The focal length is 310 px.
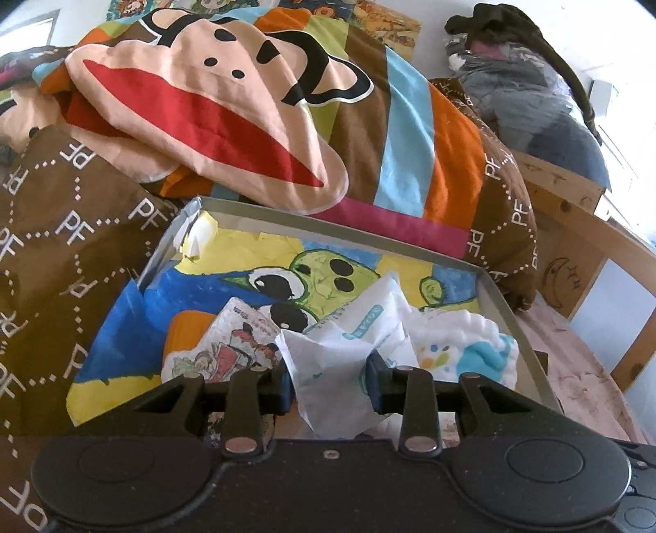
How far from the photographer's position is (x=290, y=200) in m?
0.303

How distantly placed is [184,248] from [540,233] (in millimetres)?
671

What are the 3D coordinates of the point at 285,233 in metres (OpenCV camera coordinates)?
(-0.049, -0.052, 0.318)

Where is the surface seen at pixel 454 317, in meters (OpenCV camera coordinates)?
(0.077, 0.022, 0.179)

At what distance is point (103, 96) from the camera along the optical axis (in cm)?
18.9

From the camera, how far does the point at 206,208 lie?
0.286m

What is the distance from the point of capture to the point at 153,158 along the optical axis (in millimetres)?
248

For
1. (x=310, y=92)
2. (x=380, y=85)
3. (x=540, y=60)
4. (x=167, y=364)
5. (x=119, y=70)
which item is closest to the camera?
(x=167, y=364)

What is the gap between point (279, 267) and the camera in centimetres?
29.1

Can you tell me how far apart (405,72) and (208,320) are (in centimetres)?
43.8

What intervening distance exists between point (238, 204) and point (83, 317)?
18.5 centimetres

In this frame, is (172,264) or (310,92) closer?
(172,264)

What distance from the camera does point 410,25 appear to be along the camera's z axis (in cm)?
83.4

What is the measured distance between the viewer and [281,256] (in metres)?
0.302

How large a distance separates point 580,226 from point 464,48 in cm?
75.0

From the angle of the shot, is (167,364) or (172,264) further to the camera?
(172,264)

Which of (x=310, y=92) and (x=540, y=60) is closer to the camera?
(x=310, y=92)

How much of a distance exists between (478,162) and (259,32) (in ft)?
1.079

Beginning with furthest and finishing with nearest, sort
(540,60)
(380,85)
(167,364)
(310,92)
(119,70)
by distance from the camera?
1. (540,60)
2. (380,85)
3. (310,92)
4. (119,70)
5. (167,364)

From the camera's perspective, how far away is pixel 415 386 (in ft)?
0.285

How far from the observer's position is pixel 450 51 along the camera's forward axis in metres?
0.805

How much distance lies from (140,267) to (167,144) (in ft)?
0.393

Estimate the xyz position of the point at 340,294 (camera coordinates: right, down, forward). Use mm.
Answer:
(8, 11, 292)
